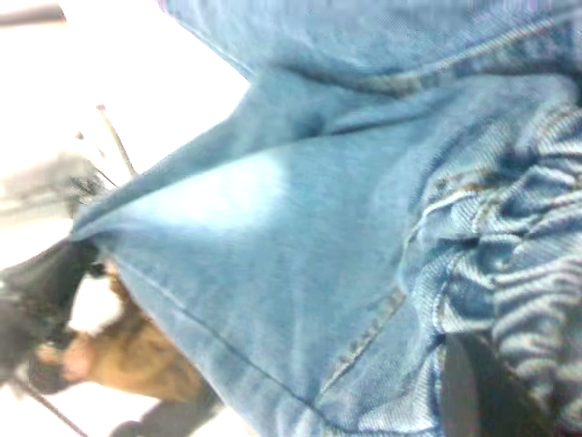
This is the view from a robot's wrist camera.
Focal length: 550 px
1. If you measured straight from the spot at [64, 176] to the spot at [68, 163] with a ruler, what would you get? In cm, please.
6.3
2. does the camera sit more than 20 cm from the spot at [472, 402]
No.
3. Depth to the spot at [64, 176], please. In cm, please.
213.6
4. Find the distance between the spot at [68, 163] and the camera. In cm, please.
210.7
